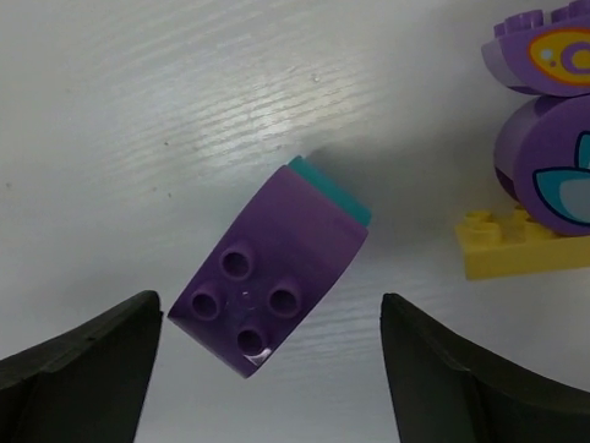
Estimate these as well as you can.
> Across the image, toward the thin yellow plate at [534, 247], which way does the purple brick at [263, 278] need to go? Left or right?
right
> With the gripper camera view in mind, would the purple brick at [263, 278] be narrower than 0.02 metres? Yes or no?
no
